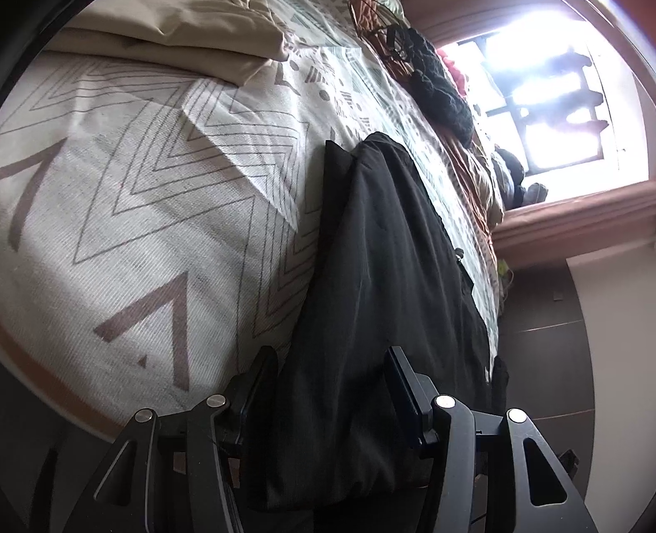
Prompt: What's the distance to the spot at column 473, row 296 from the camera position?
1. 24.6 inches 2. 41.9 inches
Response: 1.

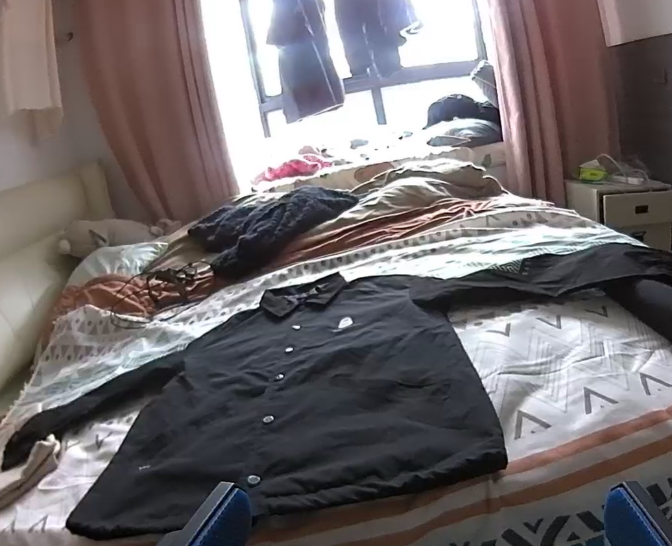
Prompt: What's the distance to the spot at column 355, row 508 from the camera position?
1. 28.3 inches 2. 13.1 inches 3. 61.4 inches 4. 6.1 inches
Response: 2.

